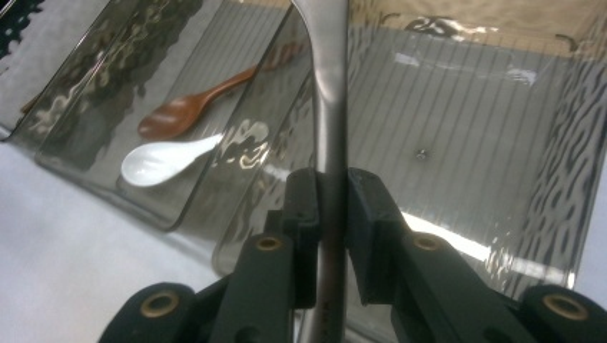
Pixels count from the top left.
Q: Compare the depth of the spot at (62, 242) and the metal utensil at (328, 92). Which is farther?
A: spot at (62, 242)
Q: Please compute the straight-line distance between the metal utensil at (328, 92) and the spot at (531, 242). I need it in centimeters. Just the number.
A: 16.5
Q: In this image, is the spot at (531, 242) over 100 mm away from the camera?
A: Yes.
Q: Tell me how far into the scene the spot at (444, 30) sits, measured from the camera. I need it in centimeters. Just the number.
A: 26.3
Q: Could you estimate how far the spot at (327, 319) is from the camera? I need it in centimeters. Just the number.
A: 9.1
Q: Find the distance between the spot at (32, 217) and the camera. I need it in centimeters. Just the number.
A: 32.4
